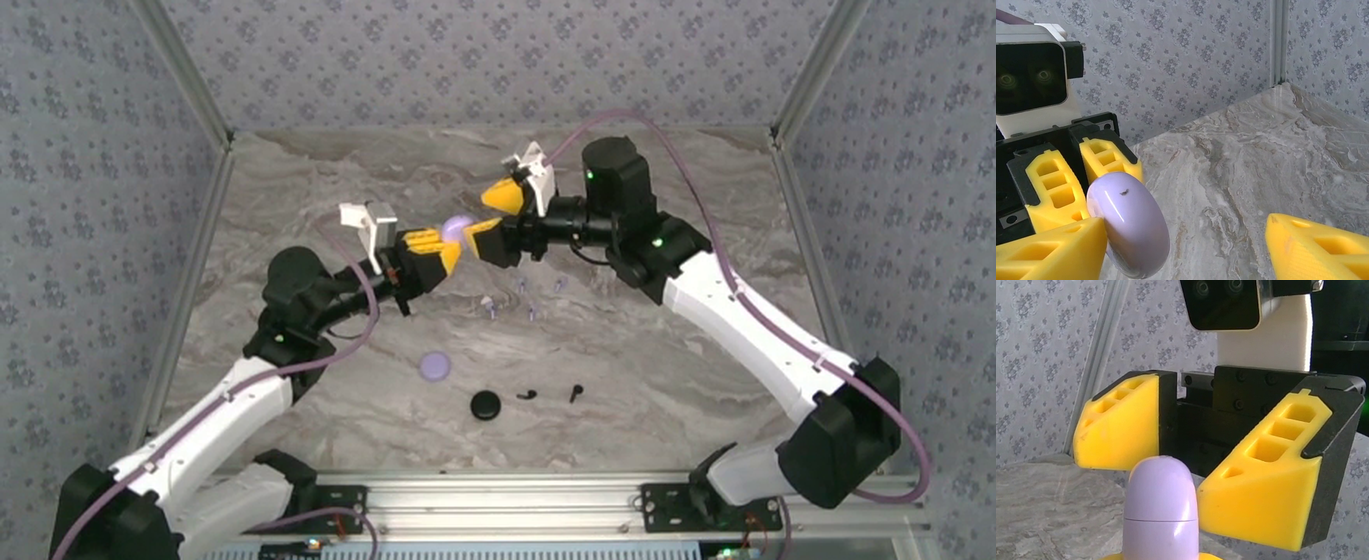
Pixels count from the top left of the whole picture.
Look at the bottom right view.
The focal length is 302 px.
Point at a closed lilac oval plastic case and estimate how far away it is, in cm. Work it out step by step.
Location: (1160, 532)
Edge pixels: (1122, 538), (1198, 538)
Size in the image = 1198 − 1122 = 76 px
True size ≈ 1.9 cm
Depth = focal length × true size ÷ size in the image = 302 × 1.9 ÷ 76 = 7.5 cm
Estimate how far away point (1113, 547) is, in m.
0.589
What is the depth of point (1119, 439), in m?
0.154
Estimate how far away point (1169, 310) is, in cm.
75.5
